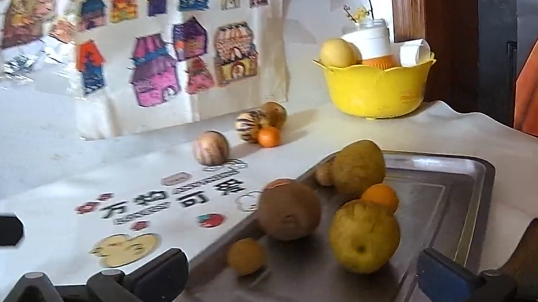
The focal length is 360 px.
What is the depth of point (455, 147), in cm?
45.9
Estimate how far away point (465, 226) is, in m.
0.282
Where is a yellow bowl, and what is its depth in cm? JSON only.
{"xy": [362, 90], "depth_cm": 55.2}
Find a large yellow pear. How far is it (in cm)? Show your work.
Location: (365, 234)
Edges: (350, 271), (376, 204)
Size in pixels = √((376 − 350)² + (271 − 204)²) = 72 px
Physical size ≈ 5.0 cm
Depth = focal length × physical size / size in pixels = 360 × 5.0 / 72 = 25.0 cm
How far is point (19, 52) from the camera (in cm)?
37.9
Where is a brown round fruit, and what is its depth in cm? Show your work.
Location: (288, 212)
Edges: (258, 220), (319, 203)
Size in pixels = √((319 − 258)² + (220 − 203)²) = 63 px
Physical size ≈ 5.4 cm
Depth = focal length × physical size / size in pixels = 360 × 5.4 / 63 = 30.9 cm
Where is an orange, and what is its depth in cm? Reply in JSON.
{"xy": [270, 133], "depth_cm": 51.4}
